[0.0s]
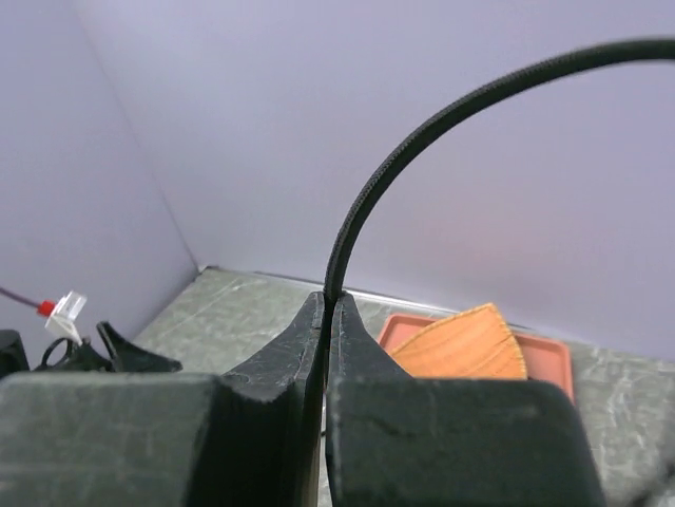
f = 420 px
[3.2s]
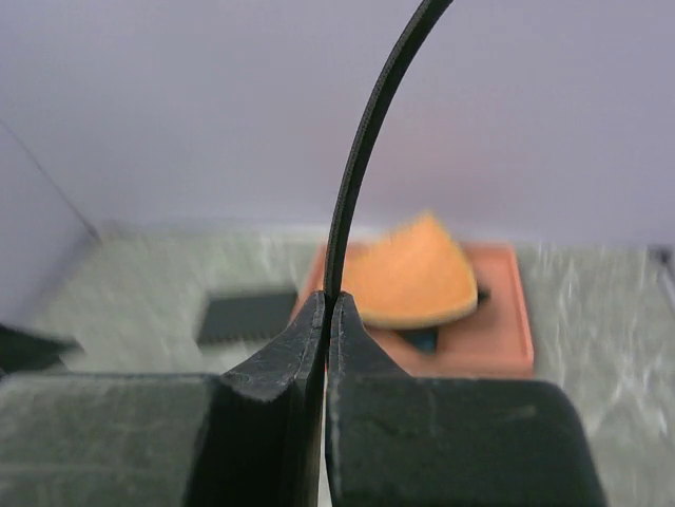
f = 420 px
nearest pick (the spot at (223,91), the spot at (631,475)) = spot at (631,475)
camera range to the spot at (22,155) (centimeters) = 82.8
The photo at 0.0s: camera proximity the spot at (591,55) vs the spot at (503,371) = spot at (591,55)
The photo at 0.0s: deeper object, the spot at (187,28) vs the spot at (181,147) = spot at (181,147)
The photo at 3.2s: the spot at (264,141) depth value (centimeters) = 71.6
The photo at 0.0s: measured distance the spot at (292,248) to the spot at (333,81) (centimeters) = 42.3
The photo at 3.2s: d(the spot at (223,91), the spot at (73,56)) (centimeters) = 25.3
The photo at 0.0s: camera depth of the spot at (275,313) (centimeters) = 93.5
